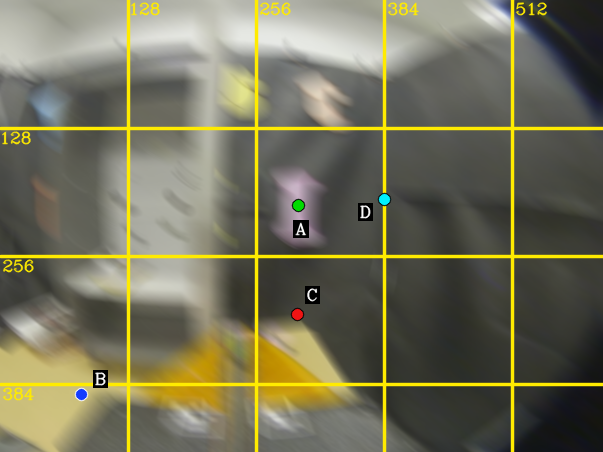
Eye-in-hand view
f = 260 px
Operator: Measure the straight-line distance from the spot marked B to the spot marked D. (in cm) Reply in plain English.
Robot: As the crow flies, the spot marked B to the spot marked D is 107.6 cm.
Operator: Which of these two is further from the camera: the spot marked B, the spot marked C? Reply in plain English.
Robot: As for the spot marked B and the spot marked C, the farther away is the spot marked C.
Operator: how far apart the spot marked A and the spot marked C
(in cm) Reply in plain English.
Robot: Measured point to point, the spot marked A and the spot marked C are 44.8 cm apart.
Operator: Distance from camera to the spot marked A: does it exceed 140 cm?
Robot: No.
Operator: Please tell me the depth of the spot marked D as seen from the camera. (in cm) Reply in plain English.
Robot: In this image, the depth of the spot marked D is roughly 99.8 cm.
